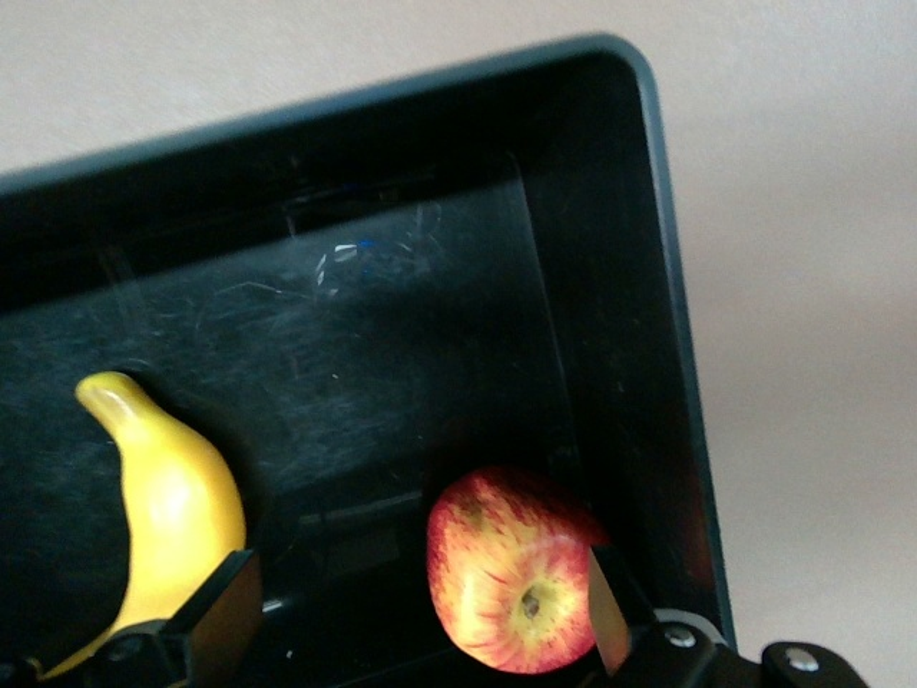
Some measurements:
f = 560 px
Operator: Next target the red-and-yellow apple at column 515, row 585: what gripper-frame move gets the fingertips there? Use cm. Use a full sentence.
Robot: Seen from the gripper's frame, the fingertips reach the red-and-yellow apple at column 515, row 585 by moving 2.8 cm right, 2.0 cm down and 2.2 cm forward.
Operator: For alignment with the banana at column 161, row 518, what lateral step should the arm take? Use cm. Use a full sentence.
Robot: Measured sideways from the fingers, the position of the banana at column 161, row 518 is 9.8 cm left.
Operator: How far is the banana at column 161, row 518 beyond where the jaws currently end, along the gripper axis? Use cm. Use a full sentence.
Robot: Measured along the approach axis, the fingertips are short of the banana at column 161, row 518 by 3.4 cm.
